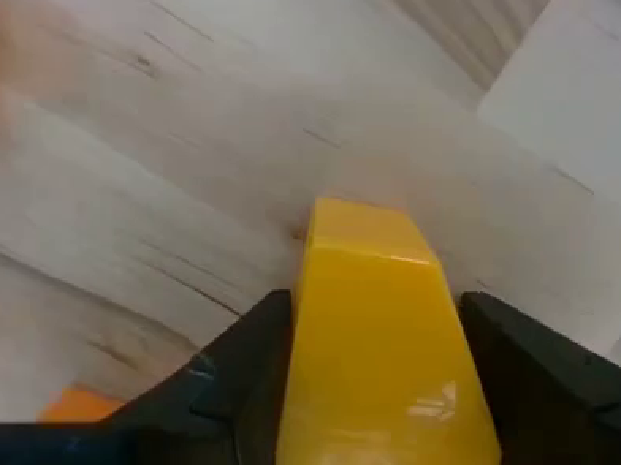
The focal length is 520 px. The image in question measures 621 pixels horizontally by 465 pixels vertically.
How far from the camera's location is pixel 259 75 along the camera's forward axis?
10.1 cm

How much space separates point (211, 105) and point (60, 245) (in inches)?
1.81

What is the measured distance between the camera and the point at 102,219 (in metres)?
0.112

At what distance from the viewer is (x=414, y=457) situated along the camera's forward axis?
78 millimetres

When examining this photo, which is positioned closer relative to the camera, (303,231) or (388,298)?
(388,298)

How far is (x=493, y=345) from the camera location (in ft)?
0.279

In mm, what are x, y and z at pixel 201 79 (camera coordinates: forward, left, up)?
(102, 21, 30)

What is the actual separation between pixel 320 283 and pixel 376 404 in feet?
0.069

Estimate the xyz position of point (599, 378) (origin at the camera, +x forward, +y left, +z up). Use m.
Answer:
(0.065, -0.038, -0.019)

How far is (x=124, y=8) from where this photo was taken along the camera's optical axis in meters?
0.100

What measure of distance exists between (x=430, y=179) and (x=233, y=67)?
0.146 feet

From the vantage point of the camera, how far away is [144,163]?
10.8 cm

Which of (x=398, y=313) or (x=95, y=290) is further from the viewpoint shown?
(x=95, y=290)

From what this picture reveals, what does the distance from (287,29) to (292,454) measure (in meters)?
0.075

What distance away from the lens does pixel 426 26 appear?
0.095 metres

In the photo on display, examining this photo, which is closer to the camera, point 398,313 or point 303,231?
point 398,313

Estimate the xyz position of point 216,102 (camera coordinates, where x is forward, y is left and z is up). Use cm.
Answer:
(10.3, 1.8, 2.6)

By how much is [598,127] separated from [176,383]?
0.288ft

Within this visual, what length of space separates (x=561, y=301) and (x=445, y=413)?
43 mm

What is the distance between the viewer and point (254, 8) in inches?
3.84

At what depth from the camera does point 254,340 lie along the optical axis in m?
0.080
